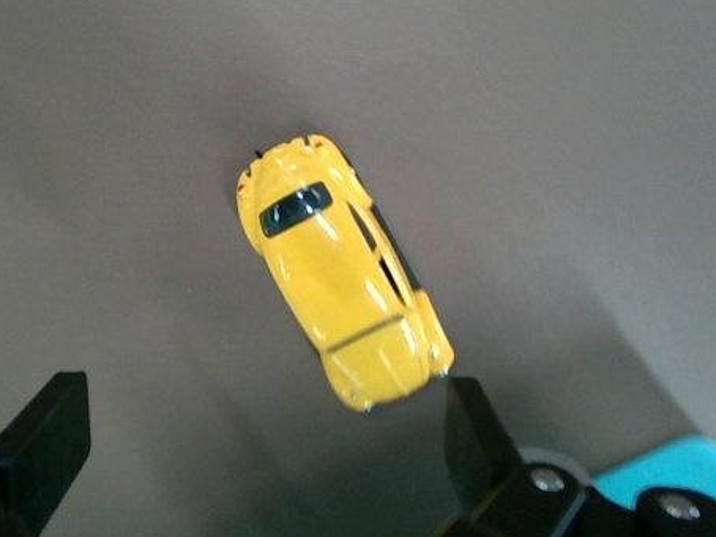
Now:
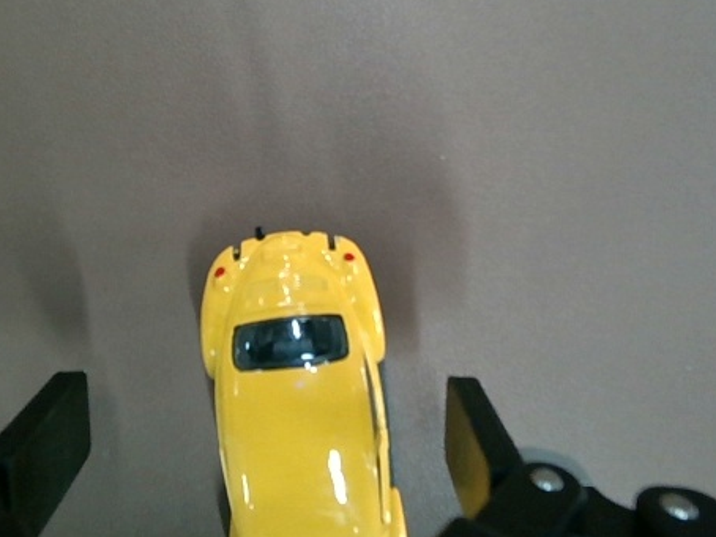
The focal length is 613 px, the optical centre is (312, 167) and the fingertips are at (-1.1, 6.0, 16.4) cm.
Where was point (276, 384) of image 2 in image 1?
[296, 237]
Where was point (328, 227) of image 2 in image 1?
[303, 131]
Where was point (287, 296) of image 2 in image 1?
[284, 182]
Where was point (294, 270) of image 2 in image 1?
[285, 165]
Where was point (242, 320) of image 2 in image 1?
[261, 209]
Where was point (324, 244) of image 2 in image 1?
[301, 144]
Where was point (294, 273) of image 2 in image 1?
[285, 167]
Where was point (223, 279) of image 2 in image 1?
[244, 191]
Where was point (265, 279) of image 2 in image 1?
[269, 178]
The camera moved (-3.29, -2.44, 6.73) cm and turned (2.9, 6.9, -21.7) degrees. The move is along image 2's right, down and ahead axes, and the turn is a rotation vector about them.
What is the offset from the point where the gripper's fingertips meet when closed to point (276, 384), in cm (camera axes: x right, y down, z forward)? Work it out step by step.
Match in image 1: (296, 237)
Lens distortion: small
With the camera's turn undone = (296, 237) rotated by (-2.9, -6.9, 21.7) degrees = (192, 244)
Parallax in y = 244 − 384 = -140 px
Pixels from centre = 244 − 167 = 77 px
Depth = (focal length × move down − pixels from centre × move ahead) / parallax = (613 × (-2.44) − 77 × 6.73) / (-140) = (-1495.72 − 518.21) / (-140) = -2013.93 / (-140) = 14.4 cm
Right of the camera = (x − centre x) × depth / focal length = (276 − 312) × 14.4 / 613 = -0.8 cm
Down from the camera = (y − centre y) × depth / focal length = (384 − 167) × 14.4 / 613 = 5.1 cm
From the fingertips = (right, down, depth) − fingertips = (-0.8, 5.1, 14.4) − (-1.1, 6.0, 16.4) = (0.3, -0.9, -2.0) cm
If I closed now, would that point be between the fingertips? maybe
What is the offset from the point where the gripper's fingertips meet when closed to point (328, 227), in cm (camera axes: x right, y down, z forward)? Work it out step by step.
Match in image 1: (303, 131)
Lens distortion: small
With the camera's turn undone = (303, 131) rotated by (-2.9, -6.9, 21.7) degrees = (239, 147)
Parallax in x = 239 − 328 = -89 px
Pixels from centre = 239 − 312 = -73 px
Depth = (focal length × move right − pixels from centre × move ahead) / parallax = (613 × (-3.29) − (-73) × 6.73) / (-89) = (-2016.77 − (-491.29)) / (-89) = -1525.48 / (-89) = 17.1 cm
Right of the camera = (x − centre x) × depth / focal length = (328 − 312) × 17.1 / 613 = 0.4 cm
Down from the camera = (y − centre y) × depth / focal length = (227 − 167) × 17.1 / 613 = 1.7 cm
From the fingertips = (right, down, depth) − fingertips = (0.4, 1.7, 17.1) − (-1.1, 6.0, 16.4) = (1.5, -4.3, 0.7) cm
If I closed now, would that point be between the fingertips? no
